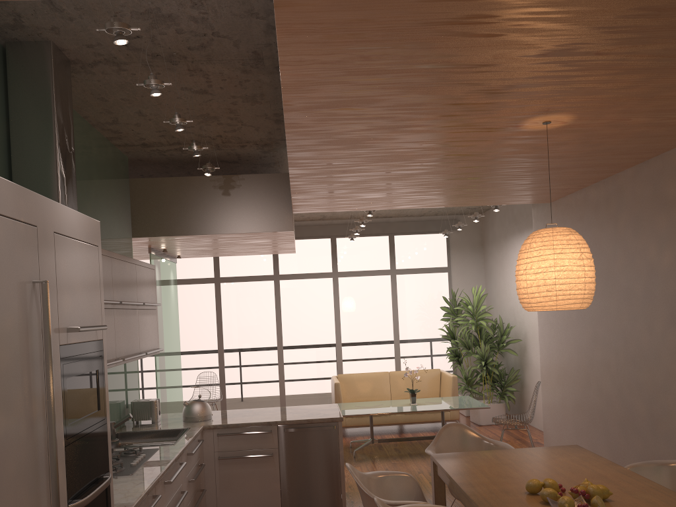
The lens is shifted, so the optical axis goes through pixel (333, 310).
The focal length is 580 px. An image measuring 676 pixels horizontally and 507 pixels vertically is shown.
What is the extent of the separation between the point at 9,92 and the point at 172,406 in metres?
4.59

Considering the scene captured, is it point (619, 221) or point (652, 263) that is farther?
point (619, 221)

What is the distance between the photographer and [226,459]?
4.97m

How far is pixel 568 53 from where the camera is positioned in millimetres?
2317

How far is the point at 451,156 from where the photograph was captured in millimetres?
3838

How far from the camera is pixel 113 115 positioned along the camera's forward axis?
4.46 metres

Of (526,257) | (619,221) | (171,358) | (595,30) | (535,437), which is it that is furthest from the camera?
(535,437)

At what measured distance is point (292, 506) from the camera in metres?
5.00

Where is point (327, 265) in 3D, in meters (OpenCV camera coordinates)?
(-0.10, -0.78, 10.15)

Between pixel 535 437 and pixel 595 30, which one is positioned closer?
pixel 595 30

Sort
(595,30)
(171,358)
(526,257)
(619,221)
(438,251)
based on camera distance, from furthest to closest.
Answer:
(438,251) > (171,358) > (619,221) > (526,257) > (595,30)

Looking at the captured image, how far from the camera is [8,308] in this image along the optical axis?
5.86 feet

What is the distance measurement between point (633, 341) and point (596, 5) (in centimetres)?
320

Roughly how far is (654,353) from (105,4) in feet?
13.6

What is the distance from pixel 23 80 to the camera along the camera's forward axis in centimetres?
323

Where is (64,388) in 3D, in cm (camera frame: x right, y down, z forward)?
(-100, 29, 217)

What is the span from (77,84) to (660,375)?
14.8 ft

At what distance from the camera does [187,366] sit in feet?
32.9

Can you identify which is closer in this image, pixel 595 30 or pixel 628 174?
pixel 595 30

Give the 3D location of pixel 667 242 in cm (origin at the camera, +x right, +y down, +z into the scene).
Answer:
(231, -47, 403)

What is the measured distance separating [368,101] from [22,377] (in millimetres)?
1880

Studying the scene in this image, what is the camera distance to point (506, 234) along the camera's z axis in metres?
9.15

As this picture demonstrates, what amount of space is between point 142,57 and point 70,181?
0.87 meters
